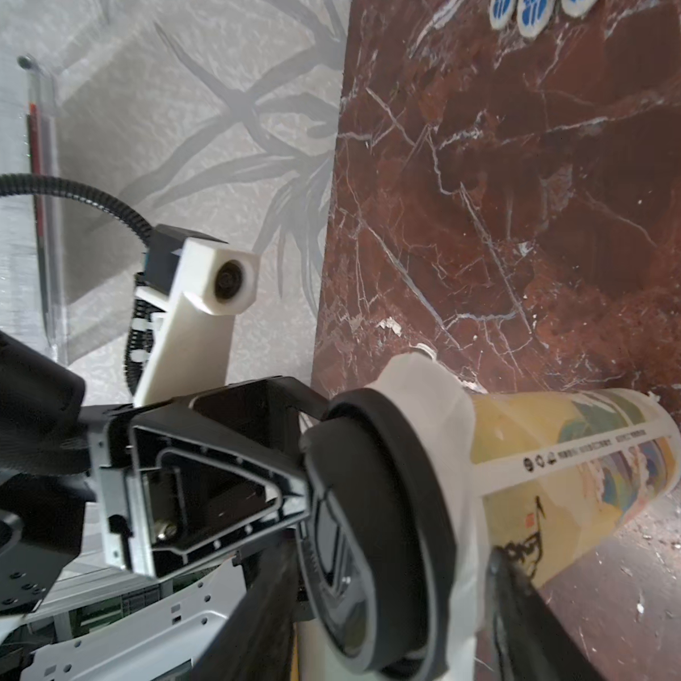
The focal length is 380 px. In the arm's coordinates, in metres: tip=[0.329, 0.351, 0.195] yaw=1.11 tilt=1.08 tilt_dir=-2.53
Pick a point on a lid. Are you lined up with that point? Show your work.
Lid: at (373, 531)
Going straight down, the gripper lands at: (497, 522)
Offset right in the picture ≈ -0.007 m
Offset up in the picture ≈ 0.004 m
Picture right, in the arm's axes = (cos(yaw), sin(yaw)) = (cos(1.11), sin(1.11)) = (0.445, 0.896)
Picture up, in the arm's axes = (-sin(yaw), cos(yaw)) = (-0.896, 0.445)
Move = offset right × picture right + offset up × picture up = -0.007 × (0.445, 0.896) + 0.004 × (-0.896, 0.445) = (-0.007, -0.004) m
Goal = tip + move = (0.329, 0.351) + (-0.007, -0.004) = (0.322, 0.347) m
Length of the move = √((-0.007)² + (-0.004)²) = 0.008 m
Lined up (within 0.02 m)? 0.008 < 0.02, so yes
